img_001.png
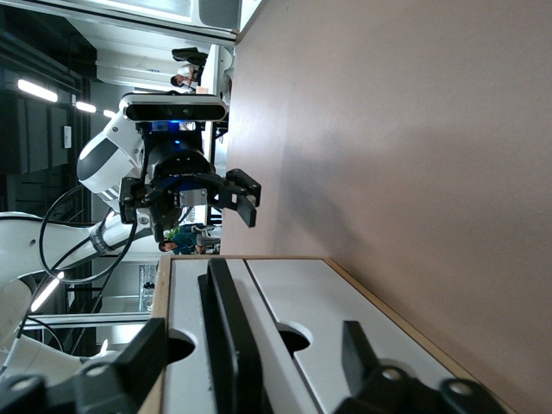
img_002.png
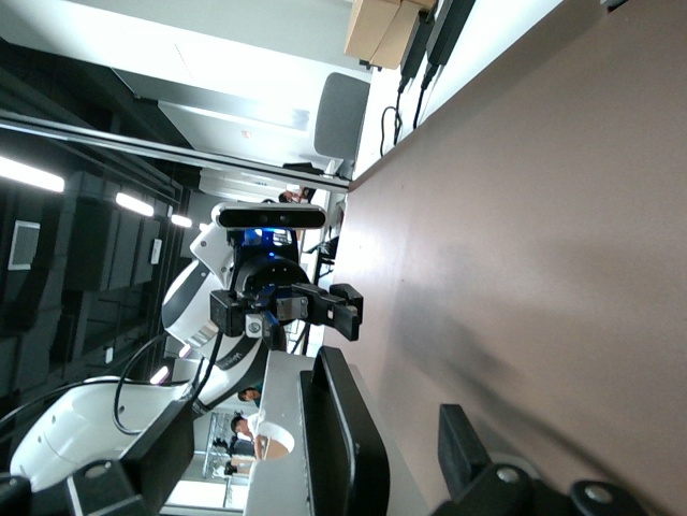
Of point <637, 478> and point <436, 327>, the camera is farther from point <436, 327>.
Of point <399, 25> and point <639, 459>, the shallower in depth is point <639, 459>.
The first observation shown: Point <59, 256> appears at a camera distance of 576 mm.
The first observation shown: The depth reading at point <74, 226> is 606 mm.
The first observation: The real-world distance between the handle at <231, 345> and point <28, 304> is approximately 622 mm.
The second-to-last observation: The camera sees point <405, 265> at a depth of 291 mm.
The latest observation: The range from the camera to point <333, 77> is 2086 mm.
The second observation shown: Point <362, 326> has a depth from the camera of 864 mm.
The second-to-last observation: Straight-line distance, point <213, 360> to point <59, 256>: 515 mm.
